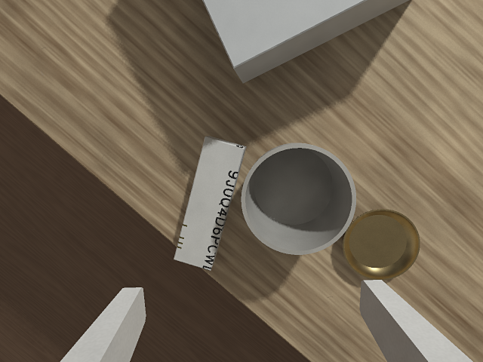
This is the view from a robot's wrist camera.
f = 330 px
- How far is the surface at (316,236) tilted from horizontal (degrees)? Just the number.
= 88
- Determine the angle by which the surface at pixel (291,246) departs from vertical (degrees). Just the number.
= 1
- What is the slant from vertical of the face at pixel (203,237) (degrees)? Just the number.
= 90
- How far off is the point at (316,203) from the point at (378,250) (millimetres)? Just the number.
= 71
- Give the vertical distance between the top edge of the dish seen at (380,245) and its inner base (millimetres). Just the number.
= 9
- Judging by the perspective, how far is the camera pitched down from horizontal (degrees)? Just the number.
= 79
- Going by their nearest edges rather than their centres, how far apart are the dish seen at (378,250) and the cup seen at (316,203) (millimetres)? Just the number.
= 20
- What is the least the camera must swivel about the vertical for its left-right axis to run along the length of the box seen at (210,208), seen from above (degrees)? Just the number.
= 74
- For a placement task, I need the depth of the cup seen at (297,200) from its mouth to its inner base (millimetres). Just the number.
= 56
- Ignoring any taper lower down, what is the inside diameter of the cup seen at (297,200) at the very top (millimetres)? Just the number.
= 76
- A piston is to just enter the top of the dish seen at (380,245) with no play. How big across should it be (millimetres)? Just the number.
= 63
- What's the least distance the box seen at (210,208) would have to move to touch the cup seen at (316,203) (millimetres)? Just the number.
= 10
